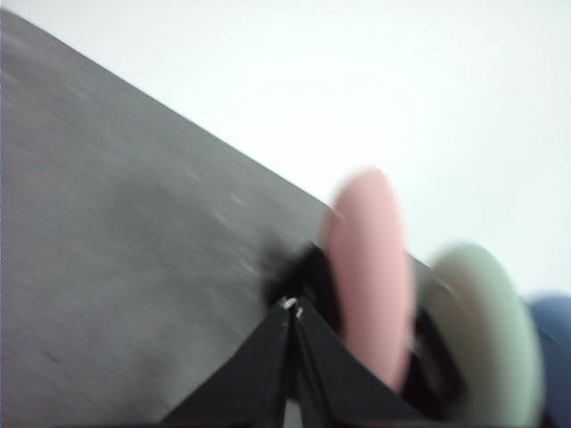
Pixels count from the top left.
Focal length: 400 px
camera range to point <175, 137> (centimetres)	61
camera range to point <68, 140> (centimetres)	43
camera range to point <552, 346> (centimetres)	42
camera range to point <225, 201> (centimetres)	54
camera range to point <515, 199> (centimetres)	83
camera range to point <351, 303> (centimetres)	28
